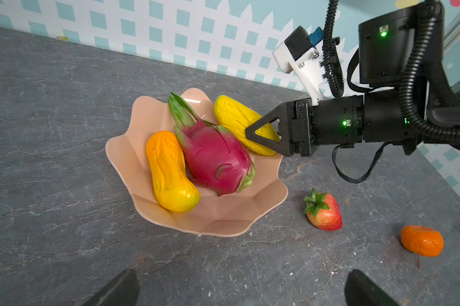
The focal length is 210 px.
Q: Do you think the red strawberry located at (322, 209) or the magenta dragon fruit located at (221, 165) is closer to the camera?
A: magenta dragon fruit
Q: Let's figure out how wide the yellow oblong fruit located at (175, 190) is. Give it in inches.
A: 1.7
Q: Tell me the actual length of the yellow oblong fruit located at (175, 190). Give it in inches.
A: 4.3
Q: Give the depth of the peach fruit bowl located at (222, 216) relative to the camera. Give it in inches.
A: 11.3
